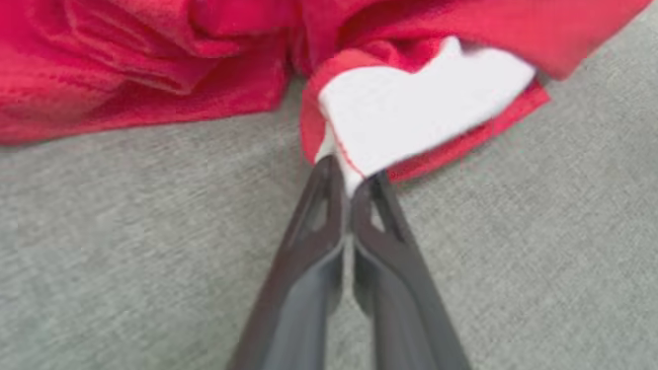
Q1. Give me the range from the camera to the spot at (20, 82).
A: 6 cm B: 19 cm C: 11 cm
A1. C

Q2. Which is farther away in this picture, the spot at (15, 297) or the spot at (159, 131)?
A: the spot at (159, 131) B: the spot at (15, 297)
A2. A

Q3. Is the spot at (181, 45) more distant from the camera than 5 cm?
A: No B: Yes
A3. B

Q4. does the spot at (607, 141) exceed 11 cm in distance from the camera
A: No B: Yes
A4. B

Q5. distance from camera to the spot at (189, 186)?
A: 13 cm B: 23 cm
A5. A

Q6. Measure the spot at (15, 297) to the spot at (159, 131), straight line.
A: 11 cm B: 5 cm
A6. B

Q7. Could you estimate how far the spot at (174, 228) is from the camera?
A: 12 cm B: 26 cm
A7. A

